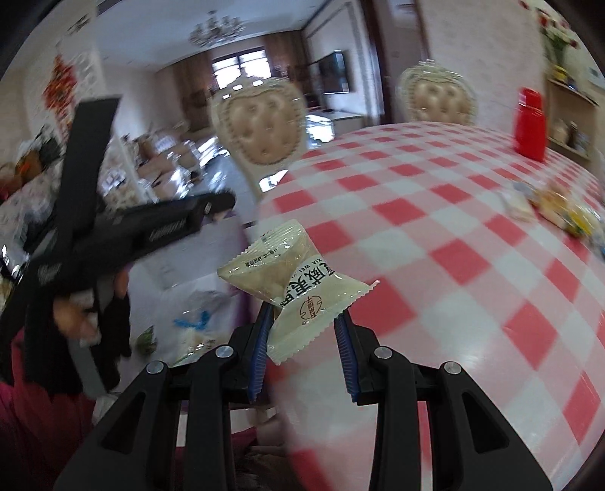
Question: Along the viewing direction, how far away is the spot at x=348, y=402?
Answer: 13 centimeters

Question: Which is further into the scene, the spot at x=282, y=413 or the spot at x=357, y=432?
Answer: the spot at x=282, y=413

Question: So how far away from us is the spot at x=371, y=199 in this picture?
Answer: 33 centimeters

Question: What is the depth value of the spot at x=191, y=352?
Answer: 30 centimeters

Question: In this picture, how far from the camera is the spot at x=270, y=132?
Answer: 104 centimeters

